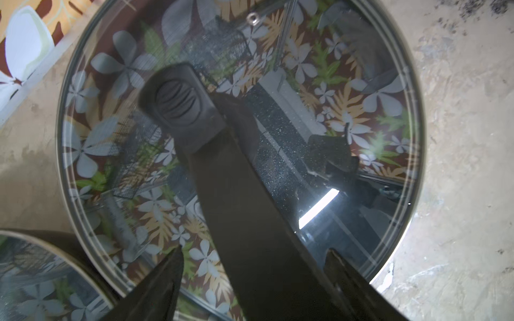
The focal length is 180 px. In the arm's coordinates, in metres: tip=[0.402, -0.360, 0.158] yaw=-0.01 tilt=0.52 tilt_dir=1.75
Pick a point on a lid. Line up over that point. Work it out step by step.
Lid: pixel (313, 64)
Spot straight below the gripper: (255, 259)
Offset right in the image ≈ 0.057 m
Offset up in the image ≈ 0.160 m
Image right, in the arm's axes = (cos(yaw), sin(yaw)) = (cos(-0.01), sin(-0.01)) = (1.000, -0.010)
Image up, in the arm's axes = (-sin(yaw), cos(yaw)) = (0.010, 1.000)
Move = offset right × image right + offset up × image up = 0.057 × (1.000, -0.010) + 0.160 × (0.010, 1.000) = (0.059, 0.159) m
Target = tip + move = (0.402, -0.360) + (0.059, 0.159) = (0.461, -0.201) m
Distance to move = √(0.059² + 0.159²) = 0.170 m
Lined up to begin with (within 0.02 m)? 0.170 ≥ 0.02, so no
